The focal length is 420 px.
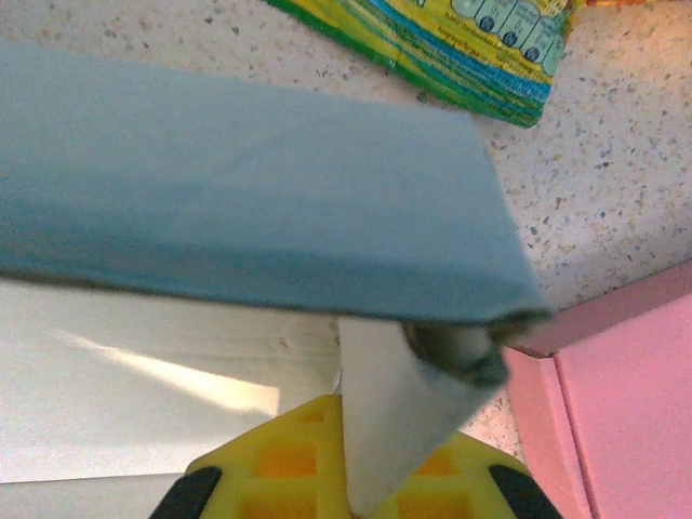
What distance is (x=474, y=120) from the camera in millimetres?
155

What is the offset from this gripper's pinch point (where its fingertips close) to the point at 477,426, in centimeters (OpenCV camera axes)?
(4.7, 2.7, 6.6)

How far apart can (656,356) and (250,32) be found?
17.2cm

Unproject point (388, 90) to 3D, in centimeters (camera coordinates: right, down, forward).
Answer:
(1.4, -6.1, 14.7)

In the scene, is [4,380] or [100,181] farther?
[4,380]

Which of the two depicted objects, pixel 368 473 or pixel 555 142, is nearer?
pixel 368 473

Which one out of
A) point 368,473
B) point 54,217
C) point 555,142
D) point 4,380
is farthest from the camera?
point 555,142

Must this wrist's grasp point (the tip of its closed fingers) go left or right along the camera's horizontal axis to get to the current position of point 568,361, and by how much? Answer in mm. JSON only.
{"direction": "right", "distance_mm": 68}

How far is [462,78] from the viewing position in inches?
5.37

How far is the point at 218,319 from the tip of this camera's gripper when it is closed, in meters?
0.054

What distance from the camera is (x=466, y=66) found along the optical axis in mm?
134

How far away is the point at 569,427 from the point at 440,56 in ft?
0.412

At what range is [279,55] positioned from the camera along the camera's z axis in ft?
0.453

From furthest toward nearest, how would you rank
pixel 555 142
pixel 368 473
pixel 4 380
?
pixel 555 142, pixel 4 380, pixel 368 473

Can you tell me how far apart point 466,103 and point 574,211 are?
65 millimetres

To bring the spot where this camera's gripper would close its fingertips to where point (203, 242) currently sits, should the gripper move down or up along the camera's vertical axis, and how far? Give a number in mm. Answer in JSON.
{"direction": "up", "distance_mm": 39}

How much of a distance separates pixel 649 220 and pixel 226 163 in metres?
0.172

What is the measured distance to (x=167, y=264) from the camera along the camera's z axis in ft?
0.287

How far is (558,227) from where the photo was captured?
0.541 feet

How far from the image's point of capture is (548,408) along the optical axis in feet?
0.440

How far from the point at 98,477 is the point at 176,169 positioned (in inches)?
3.80

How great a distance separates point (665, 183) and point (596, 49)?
63 mm

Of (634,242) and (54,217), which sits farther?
(634,242)

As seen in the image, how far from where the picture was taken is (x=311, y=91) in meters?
0.139

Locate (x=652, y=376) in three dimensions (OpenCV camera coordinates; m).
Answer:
(0.102, 0.038, 0.140)

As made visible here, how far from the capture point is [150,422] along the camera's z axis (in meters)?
0.126

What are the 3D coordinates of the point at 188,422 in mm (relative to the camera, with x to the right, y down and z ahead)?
(-48, 48, 128)
